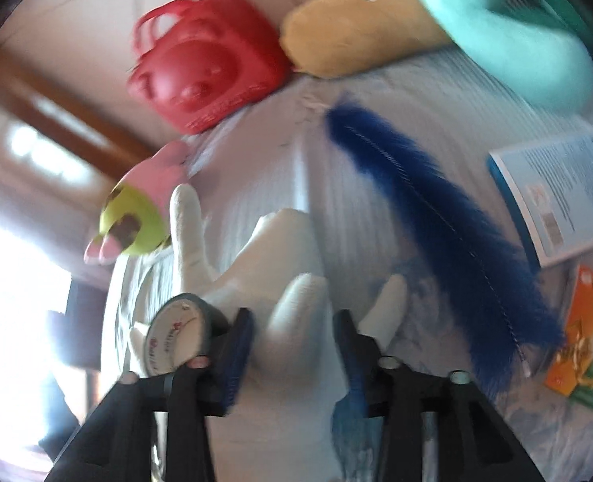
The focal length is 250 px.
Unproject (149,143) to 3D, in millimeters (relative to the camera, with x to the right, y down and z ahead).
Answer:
(-493, -335, 679)

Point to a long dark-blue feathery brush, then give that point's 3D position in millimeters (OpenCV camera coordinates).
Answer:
(439,222), at (103, -14, 157)

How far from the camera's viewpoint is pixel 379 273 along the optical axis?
0.571ft

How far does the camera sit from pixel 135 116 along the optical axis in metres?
0.571

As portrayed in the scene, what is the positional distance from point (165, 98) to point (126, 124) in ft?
1.230

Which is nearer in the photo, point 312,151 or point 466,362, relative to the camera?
point 466,362

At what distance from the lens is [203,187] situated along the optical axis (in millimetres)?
381

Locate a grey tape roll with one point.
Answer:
(180, 338)

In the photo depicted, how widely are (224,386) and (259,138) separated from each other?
0.346 m

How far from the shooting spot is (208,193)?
36.2 centimetres

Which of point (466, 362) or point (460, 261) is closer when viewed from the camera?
point (466, 362)

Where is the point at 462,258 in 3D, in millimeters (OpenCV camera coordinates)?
(113, 10, 140)

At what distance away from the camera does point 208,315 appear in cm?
10.0

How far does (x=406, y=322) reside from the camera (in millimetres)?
150

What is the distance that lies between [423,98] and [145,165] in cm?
38.3

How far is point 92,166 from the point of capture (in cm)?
55.5

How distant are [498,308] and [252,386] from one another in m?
0.151

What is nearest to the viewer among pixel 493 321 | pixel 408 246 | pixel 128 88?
pixel 493 321

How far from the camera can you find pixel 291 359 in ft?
0.329
